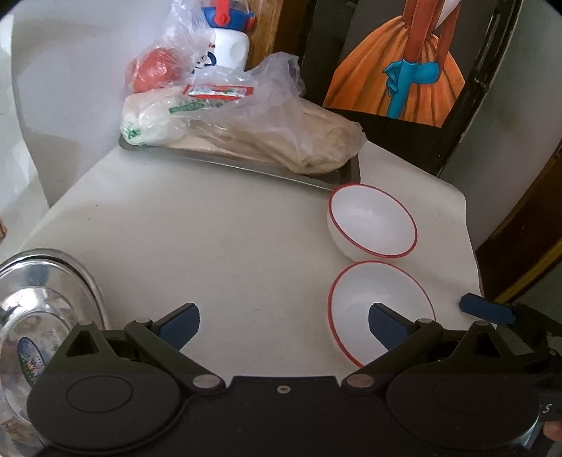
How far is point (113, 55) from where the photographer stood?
0.667 ft

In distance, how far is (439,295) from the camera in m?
0.231

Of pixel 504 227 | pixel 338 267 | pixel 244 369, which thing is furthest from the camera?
pixel 504 227

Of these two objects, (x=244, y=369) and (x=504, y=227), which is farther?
(x=504, y=227)

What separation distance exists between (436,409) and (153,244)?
22.2 centimetres

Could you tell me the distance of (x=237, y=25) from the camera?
270mm

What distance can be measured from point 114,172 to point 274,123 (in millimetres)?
191

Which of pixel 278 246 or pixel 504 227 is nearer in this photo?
pixel 278 246

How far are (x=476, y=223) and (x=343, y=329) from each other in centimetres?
116.3

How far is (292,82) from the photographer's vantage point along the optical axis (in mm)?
275

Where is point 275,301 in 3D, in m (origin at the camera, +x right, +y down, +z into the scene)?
(-0.006, 0.045, 0.199)

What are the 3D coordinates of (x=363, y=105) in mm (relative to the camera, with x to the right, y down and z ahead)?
(247, -426, 707)

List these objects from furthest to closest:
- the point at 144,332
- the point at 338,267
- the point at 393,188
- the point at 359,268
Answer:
the point at 393,188
the point at 338,267
the point at 359,268
the point at 144,332

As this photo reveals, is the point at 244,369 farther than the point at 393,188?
No

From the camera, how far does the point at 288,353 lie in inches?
6.89

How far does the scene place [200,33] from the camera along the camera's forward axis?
0.239 meters

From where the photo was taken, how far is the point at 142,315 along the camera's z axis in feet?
0.550

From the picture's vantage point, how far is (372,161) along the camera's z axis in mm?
359

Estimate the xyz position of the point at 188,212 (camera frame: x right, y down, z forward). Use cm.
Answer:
(-9.0, -2.8, 23.5)

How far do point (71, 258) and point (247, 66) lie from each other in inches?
14.91

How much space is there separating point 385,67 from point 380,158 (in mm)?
473

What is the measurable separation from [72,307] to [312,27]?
26.81 inches

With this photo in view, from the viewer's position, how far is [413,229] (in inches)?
9.01
